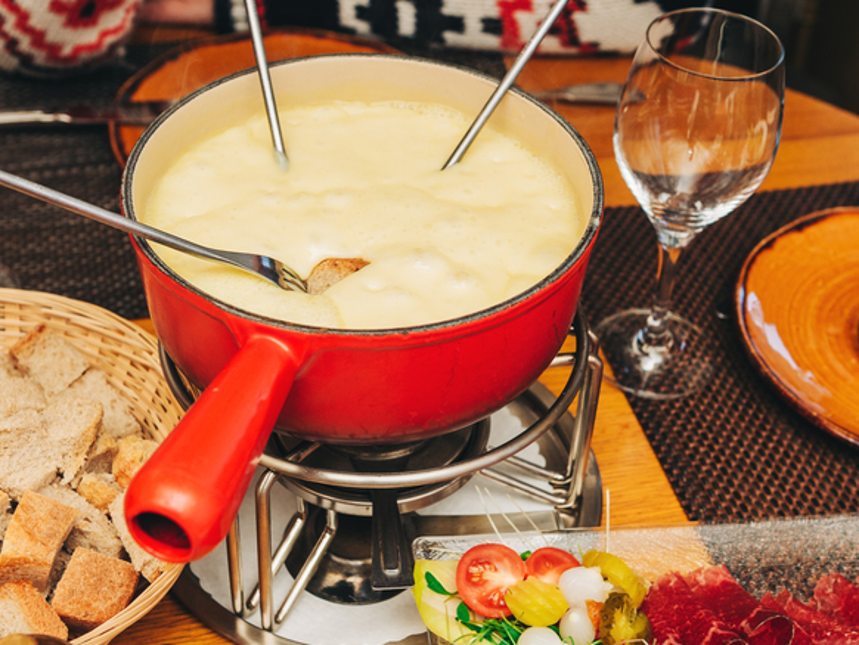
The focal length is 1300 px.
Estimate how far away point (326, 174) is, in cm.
62.7
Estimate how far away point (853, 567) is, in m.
0.58
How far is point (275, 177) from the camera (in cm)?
62.2
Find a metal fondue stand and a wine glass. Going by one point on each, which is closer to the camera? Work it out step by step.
Metal fondue stand: at (346, 504), depth: about 58.5 cm
Wine glass: at (688, 168), depth: about 66.5 cm
Compare the depths: 58.5 < 66.5
Closer: metal fondue stand
